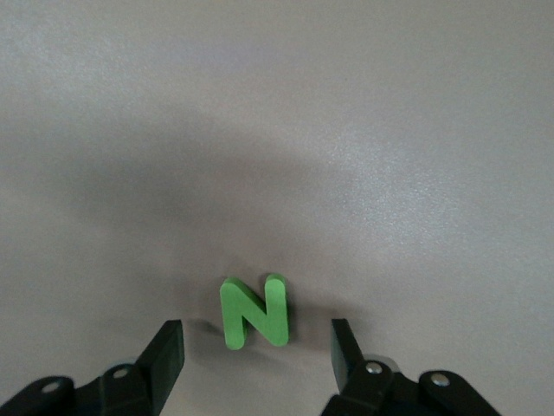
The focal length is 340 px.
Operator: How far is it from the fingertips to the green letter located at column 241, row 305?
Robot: 22 mm
